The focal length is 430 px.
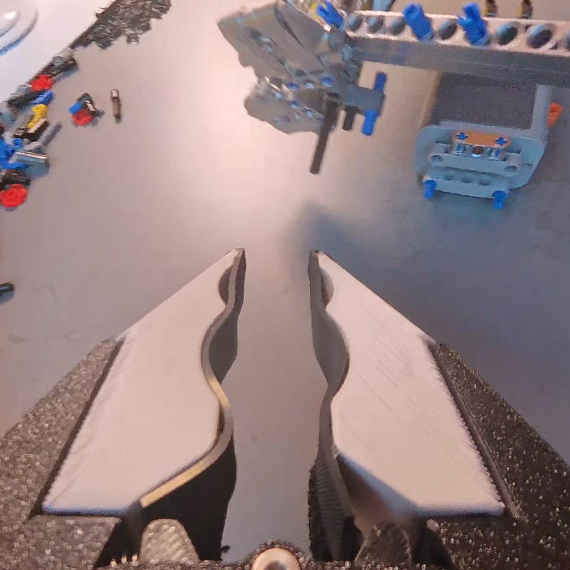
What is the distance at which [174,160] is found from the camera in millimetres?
259

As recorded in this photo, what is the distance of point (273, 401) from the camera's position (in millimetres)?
181

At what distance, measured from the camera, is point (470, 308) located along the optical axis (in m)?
0.190

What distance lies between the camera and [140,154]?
26.5 centimetres

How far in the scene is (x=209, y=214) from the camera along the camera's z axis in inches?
9.26

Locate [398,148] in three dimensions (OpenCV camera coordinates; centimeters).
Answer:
(6.3, -7.5, 24.1)

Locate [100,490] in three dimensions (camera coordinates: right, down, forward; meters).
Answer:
(-0.028, 0.032, 0.064)

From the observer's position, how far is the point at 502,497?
0.209ft

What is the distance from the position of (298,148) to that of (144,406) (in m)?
0.201

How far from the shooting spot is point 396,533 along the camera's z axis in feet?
0.191

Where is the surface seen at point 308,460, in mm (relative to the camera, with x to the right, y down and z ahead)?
(10, 70, 167)

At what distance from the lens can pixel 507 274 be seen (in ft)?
0.641

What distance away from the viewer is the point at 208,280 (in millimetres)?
118
